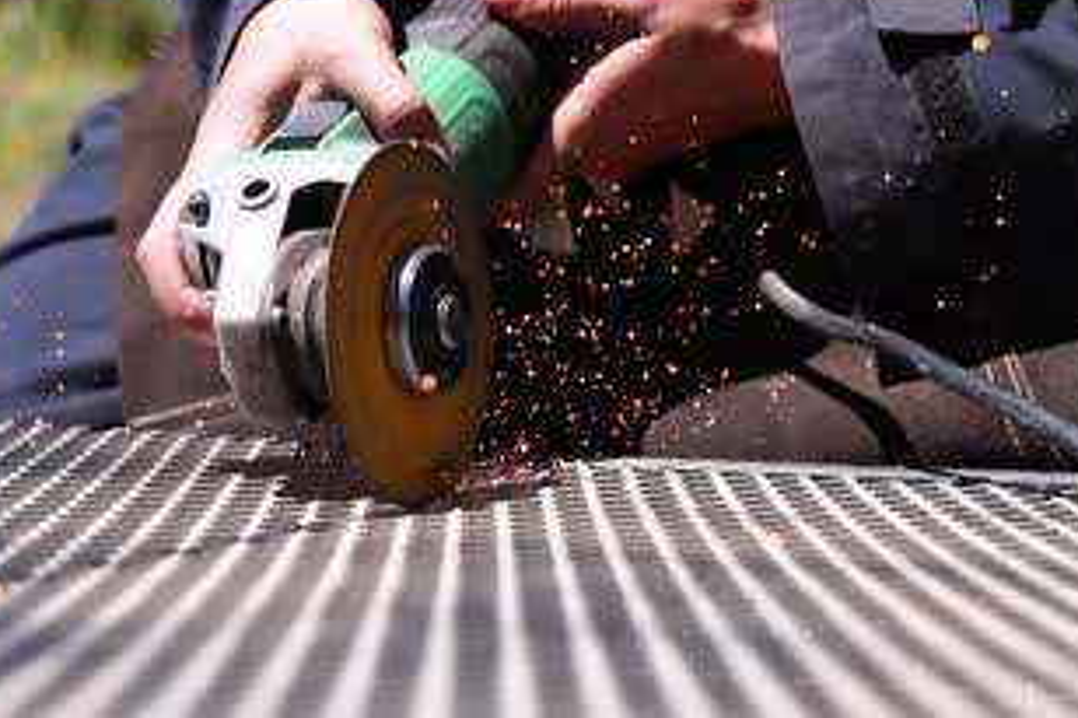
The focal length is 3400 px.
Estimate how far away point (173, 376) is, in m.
1.47
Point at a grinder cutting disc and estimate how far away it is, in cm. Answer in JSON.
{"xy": [407, 323], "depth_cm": 115.9}
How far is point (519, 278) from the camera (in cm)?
141.1
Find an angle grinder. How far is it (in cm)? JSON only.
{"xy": [376, 250], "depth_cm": 114.5}
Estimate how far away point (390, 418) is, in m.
1.16
